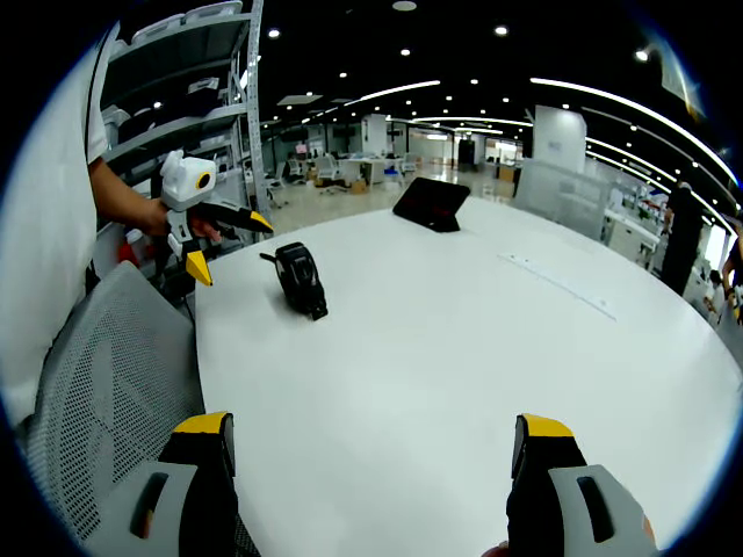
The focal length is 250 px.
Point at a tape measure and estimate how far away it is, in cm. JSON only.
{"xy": [300, 279], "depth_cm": 31.1}
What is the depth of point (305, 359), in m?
0.266
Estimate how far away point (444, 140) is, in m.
5.107
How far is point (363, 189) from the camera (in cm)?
437.4
